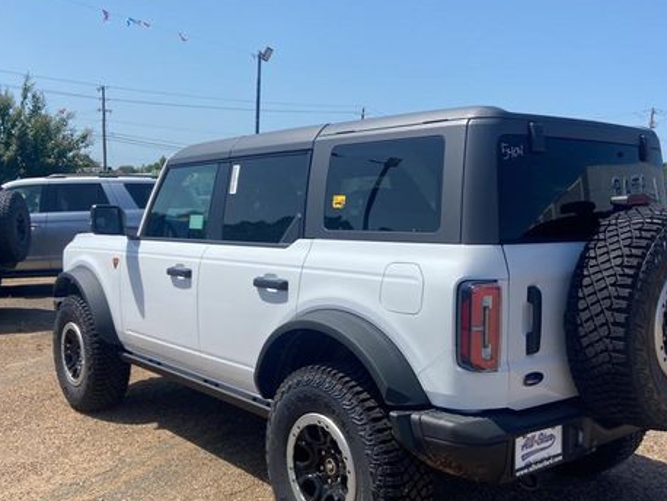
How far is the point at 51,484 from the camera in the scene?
13.2ft

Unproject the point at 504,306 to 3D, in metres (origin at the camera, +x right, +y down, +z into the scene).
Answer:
(0.65, 0.21, 2.64)

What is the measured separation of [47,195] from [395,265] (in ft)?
31.6

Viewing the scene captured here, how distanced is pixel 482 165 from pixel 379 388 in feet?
3.18

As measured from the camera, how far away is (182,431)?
4.88 metres

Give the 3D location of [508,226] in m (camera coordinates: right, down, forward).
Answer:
(0.69, -0.09, 2.77)

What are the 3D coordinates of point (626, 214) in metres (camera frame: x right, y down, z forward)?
(1.19, -0.14, 2.85)

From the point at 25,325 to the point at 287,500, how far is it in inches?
265

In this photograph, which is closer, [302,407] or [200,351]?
[302,407]

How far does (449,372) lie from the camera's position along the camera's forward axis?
2.63 meters

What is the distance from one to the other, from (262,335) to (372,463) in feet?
3.28

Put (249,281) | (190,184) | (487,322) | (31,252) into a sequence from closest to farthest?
1. (487,322)
2. (249,281)
3. (190,184)
4. (31,252)

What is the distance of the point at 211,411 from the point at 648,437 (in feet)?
10.3

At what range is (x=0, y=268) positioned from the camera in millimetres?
9133

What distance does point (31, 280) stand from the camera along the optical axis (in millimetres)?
13459

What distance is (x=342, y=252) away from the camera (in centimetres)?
315

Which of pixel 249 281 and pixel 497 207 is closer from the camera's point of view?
pixel 497 207

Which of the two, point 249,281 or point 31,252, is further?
point 31,252

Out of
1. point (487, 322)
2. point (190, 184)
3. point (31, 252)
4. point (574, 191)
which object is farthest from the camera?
point (31, 252)

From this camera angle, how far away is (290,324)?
3.23 meters

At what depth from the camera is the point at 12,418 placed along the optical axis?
517 cm

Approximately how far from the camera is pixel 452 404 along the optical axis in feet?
8.68

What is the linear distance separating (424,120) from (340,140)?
53 centimetres
